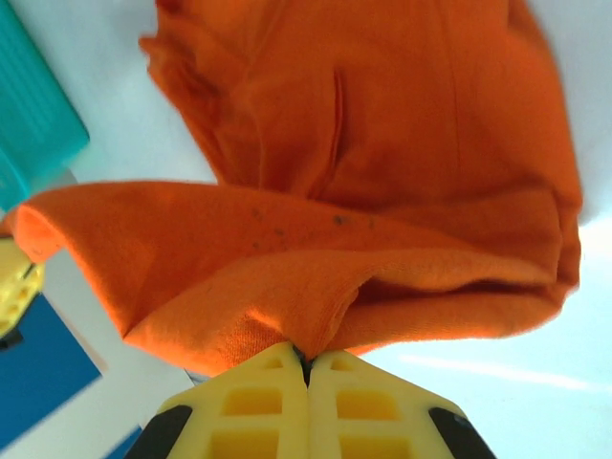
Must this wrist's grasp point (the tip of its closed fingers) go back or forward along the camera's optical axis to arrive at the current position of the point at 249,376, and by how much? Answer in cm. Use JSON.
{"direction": "back", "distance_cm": 2.0}

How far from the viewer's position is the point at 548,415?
0.247m

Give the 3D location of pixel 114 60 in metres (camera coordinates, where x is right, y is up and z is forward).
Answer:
(-0.187, 0.166, 0.366)

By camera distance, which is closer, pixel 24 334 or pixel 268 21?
pixel 268 21

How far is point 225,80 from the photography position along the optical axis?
27.7 cm

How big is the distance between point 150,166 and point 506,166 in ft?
1.221

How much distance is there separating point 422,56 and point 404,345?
0.719 ft

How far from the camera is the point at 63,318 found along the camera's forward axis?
0.657 metres

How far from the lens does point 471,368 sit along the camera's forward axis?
0.885 ft

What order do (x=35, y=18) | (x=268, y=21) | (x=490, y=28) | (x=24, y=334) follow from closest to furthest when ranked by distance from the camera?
1. (x=490, y=28)
2. (x=268, y=21)
3. (x=35, y=18)
4. (x=24, y=334)

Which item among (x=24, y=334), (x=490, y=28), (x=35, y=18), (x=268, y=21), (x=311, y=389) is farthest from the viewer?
(x=24, y=334)

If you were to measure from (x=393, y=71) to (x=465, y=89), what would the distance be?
3.9 cm

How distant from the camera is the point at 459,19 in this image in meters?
0.163

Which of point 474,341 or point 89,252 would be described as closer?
point 89,252

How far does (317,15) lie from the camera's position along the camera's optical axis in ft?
0.678

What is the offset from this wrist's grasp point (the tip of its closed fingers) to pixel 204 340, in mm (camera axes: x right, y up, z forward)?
(-32, -1, 22)

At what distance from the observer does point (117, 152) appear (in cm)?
46.9

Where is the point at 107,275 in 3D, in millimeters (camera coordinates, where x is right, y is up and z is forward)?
(-84, -20, 159)

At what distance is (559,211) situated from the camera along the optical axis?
17.4 centimetres

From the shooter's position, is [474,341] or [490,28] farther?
[474,341]

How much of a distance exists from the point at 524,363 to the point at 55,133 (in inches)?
21.07

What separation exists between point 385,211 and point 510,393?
0.159m

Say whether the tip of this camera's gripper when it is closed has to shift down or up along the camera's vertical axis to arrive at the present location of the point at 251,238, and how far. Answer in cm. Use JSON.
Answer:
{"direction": "up", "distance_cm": 2.9}

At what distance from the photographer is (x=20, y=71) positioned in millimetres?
439

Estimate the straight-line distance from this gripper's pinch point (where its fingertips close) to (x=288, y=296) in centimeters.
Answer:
1.8

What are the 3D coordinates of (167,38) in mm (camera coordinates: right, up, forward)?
(-107, 150, 294)

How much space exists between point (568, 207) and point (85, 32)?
0.440 meters
